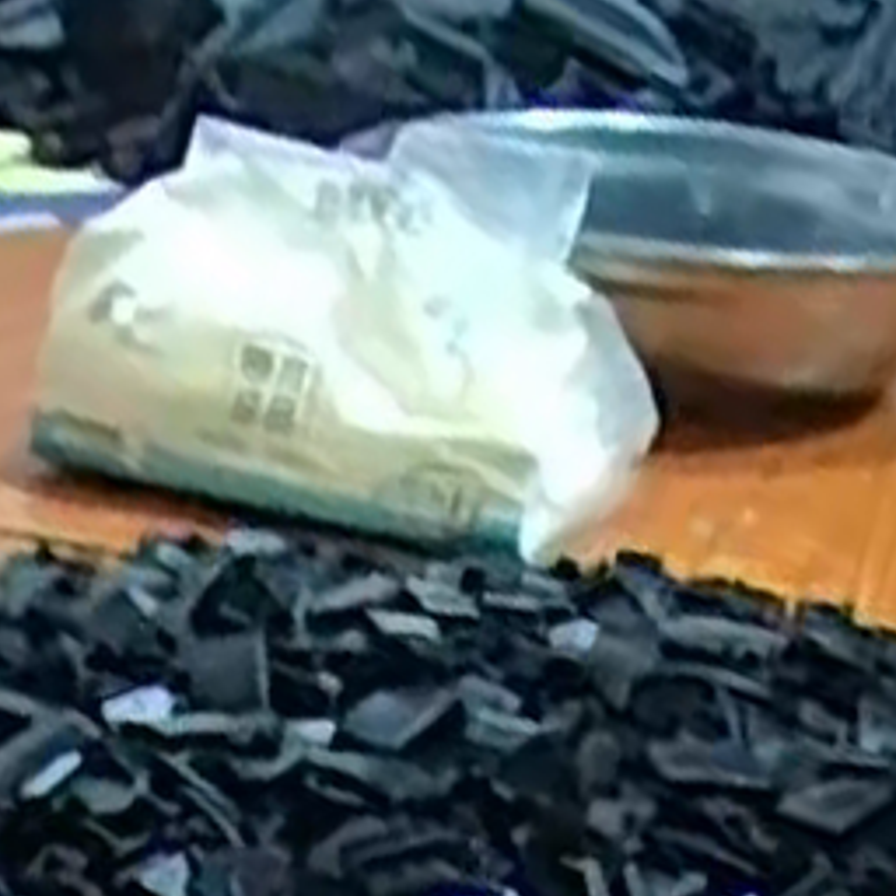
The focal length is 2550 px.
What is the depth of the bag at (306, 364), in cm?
62.4
